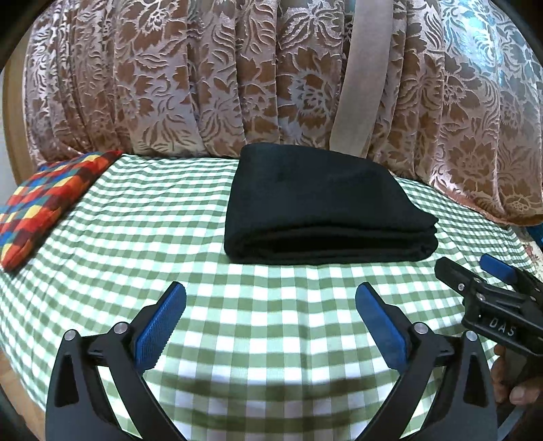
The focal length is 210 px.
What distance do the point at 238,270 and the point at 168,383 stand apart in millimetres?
140

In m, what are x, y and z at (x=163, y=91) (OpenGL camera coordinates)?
(-0.232, 0.290, -0.334)

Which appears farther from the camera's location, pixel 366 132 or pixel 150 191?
pixel 366 132

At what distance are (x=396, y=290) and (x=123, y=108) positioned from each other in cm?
64.1

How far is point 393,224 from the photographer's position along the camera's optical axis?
21.9cm

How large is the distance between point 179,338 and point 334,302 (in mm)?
154

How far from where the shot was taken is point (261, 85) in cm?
34.1

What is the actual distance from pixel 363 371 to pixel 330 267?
12.6cm

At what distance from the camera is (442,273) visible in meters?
0.12

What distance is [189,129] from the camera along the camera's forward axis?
0.41 m

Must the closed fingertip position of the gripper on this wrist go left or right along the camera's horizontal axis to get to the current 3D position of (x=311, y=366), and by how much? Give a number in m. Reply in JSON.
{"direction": "right", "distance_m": 0.034}

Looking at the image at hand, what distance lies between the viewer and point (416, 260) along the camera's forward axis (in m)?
0.25

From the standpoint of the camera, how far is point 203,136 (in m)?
0.44

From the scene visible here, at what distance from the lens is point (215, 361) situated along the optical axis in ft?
0.47

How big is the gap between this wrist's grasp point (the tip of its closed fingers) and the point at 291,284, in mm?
90

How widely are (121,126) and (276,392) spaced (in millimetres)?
632

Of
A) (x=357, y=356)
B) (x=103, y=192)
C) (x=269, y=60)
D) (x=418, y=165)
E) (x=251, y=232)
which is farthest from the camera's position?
(x=418, y=165)

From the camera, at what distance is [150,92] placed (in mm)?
328

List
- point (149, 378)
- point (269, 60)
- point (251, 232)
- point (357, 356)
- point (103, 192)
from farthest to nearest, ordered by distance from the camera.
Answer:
1. point (103, 192)
2. point (269, 60)
3. point (251, 232)
4. point (357, 356)
5. point (149, 378)

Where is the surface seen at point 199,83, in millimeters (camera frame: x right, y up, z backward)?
(-150, 296, -340)

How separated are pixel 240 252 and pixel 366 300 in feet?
0.50

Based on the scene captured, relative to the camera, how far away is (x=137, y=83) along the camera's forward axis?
30.9 centimetres

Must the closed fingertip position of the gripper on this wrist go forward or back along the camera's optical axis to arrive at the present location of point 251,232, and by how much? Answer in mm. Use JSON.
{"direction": "forward", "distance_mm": 81}

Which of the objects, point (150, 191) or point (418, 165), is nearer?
point (150, 191)

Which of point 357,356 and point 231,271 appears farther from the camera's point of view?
point 231,271

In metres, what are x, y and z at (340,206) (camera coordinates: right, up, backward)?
(0.078, 0.023, -0.229)

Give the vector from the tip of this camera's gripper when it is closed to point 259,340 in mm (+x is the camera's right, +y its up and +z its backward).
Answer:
(-10, -63, -32)
